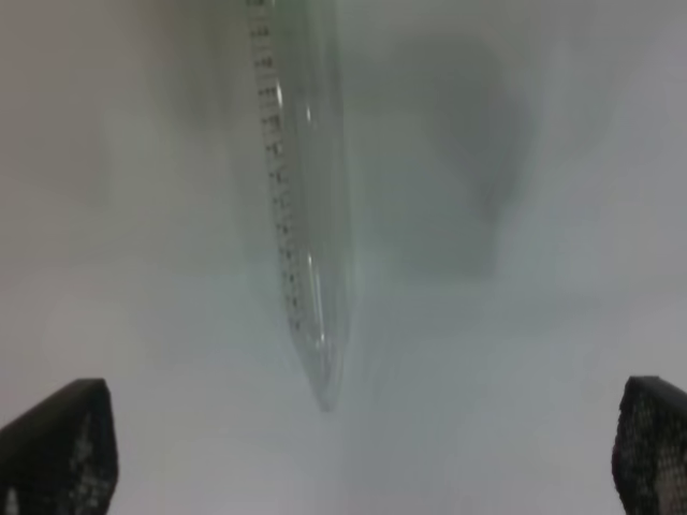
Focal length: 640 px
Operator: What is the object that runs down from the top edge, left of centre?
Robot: A clear tube with graduation marks
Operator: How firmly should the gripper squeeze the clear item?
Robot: Gently, to avoid cracking it
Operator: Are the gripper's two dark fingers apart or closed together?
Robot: Apart
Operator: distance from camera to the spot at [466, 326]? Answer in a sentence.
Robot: The spot at [466, 326] is at a depth of 17.2 centimetres.
